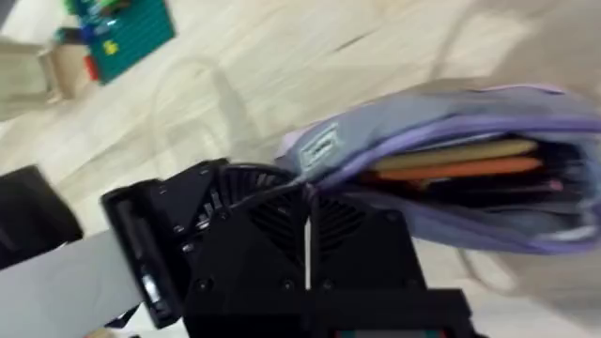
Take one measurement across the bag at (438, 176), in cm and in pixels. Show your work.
Physical size ≈ 8.4 cm
Opposite edges: (438, 93), (438, 241)
Size in the image = 241 − 93 = 148 px
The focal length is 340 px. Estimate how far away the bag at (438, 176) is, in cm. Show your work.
Depth = focal length × physical size ÷ size in the image = 340 × 8.4 ÷ 148 = 19.3 cm
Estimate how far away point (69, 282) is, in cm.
20.2
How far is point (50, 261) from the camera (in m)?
0.198
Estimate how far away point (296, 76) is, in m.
0.311
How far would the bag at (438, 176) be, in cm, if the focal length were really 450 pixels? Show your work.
Depth = focal length × physical size ÷ size in the image = 450 × 8.4 ÷ 148 = 25.5 cm
